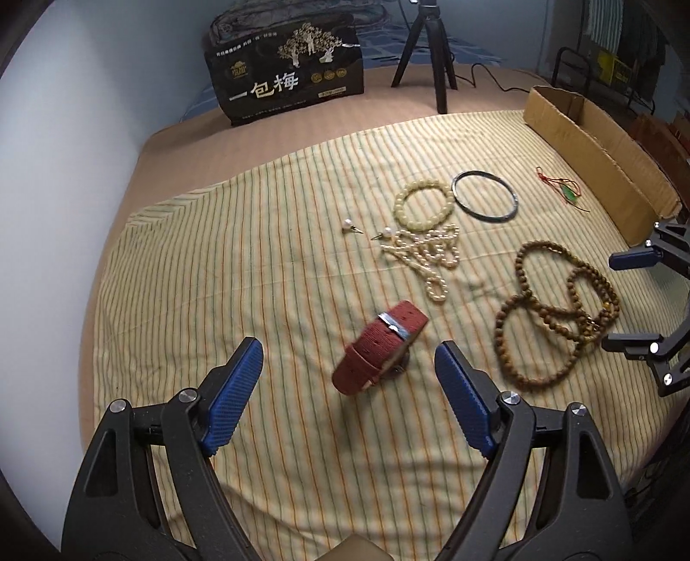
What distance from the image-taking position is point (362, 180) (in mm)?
253

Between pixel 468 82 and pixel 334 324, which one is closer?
pixel 334 324

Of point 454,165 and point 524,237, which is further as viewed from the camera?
point 454,165

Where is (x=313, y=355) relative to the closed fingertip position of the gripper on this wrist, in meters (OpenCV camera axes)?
(-0.022, 0.023, 0.045)

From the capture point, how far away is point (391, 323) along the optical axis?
12.9 cm

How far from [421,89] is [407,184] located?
274 millimetres

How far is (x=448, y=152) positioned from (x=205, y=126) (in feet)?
1.378

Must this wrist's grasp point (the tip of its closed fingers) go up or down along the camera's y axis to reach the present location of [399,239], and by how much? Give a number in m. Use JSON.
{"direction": "up", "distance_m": 0.061}

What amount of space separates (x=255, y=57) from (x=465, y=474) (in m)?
0.526

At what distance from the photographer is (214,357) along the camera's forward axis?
0.595 ft

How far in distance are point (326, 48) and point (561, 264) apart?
419 millimetres

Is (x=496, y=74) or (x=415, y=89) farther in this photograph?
(x=496, y=74)

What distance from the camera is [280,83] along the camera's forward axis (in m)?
0.328

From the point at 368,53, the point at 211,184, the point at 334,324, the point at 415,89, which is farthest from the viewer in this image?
the point at 368,53

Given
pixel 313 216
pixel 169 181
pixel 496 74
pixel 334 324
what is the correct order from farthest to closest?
pixel 496 74, pixel 169 181, pixel 313 216, pixel 334 324

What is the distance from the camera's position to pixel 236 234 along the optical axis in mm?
237

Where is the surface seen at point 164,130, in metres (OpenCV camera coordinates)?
(-0.383, -0.298, 0.406)

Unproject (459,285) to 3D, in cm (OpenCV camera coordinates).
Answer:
(8.5, 1.0, 18.5)

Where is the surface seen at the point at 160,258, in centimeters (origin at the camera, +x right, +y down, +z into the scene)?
(-19.9, -1.4, 23.5)

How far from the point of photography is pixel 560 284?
171 mm

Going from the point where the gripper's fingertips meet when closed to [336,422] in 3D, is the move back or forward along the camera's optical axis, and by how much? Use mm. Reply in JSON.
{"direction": "forward", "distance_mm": 22}

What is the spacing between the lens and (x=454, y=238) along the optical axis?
0.659ft

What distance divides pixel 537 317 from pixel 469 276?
66mm

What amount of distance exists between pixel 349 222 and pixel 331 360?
114mm

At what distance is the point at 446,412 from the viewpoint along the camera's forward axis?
145 mm

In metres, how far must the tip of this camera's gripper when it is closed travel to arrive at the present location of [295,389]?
0.066

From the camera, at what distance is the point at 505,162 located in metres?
0.247
